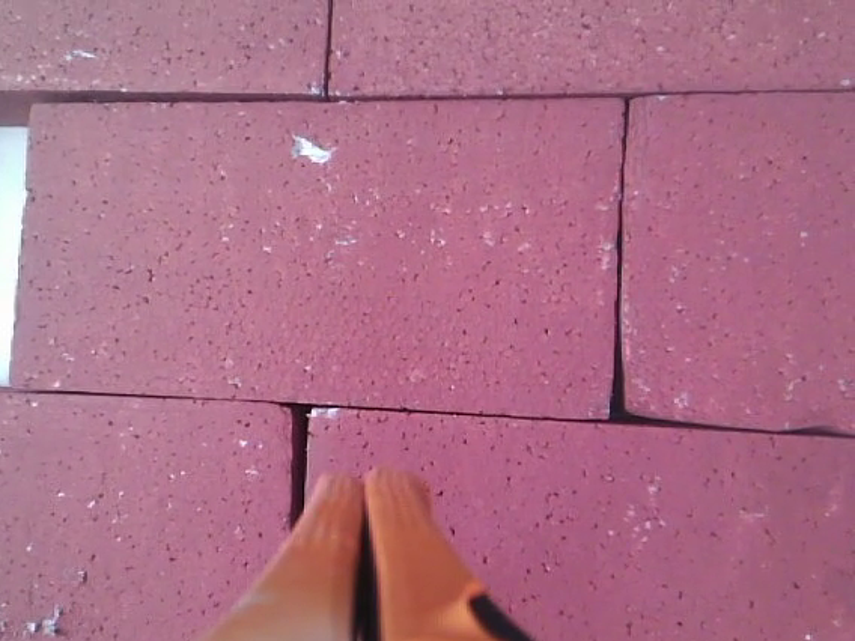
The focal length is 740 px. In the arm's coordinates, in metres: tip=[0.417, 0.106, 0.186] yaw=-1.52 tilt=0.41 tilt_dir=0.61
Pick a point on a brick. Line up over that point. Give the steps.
Brick: at (739, 297)
Spot straight below the gripper: (457, 410)
Gap right in the image ≈ 0.096 m
Gap up in the image ≈ 0.043 m
Image right, in the arm's axes = (cos(yaw), sin(yaw)) = (cos(-1.52), sin(-1.52)) = (0.051, -0.999)
Image up, in the arm's axes = (-sin(yaw), cos(yaw)) = (0.999, 0.051)
Move = gap right × image right + gap up × image up = 0.096 × (0.051, -0.999) + 0.043 × (0.999, 0.051) = (0.048, -0.094) m
Target = tip + move = (0.417, 0.106) + (0.048, -0.094) = (0.465, 0.012) m
Distance to move = √(0.048² + (-0.094)²) = 0.106 m
Lined up already (within 0.02 m)? 0.106 ≥ 0.02, so no
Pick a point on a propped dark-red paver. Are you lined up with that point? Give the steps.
Propped dark-red paver: at (77, 533)
Spot straight below the gripper: (457, 410)
Gap right in the image ≈ -0.151 m
Gap up in the image ≈ -0.054 m
Image right, in the arm's axes = (cos(yaw), sin(yaw)) = (cos(-1.52), sin(-1.52)) = (0.051, -0.999)
Image up, in the arm's axes = (-sin(yaw), cos(yaw)) = (0.999, 0.051)
Move = gap right × image right + gap up × image up = -0.151 × (0.051, -0.999) + (-0.054) × (0.999, 0.051) = (-0.062, 0.148) m
Target = tip + move = (0.417, 0.106) + (-0.062, 0.148) = (0.355, 0.254) m
Distance to move = √((-0.062)² + 0.148²) = 0.160 m
Lined up (within 0.02 m)? 0.160 ≥ 0.02, so no
